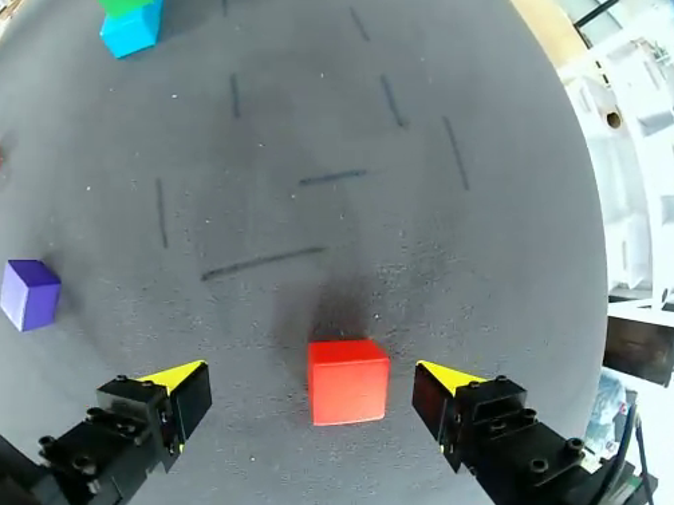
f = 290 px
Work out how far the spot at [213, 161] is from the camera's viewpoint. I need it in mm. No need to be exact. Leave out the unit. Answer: 126
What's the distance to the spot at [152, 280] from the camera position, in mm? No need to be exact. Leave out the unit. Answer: 119
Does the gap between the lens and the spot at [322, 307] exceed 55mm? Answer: Yes.
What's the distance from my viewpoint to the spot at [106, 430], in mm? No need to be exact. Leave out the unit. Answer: 43
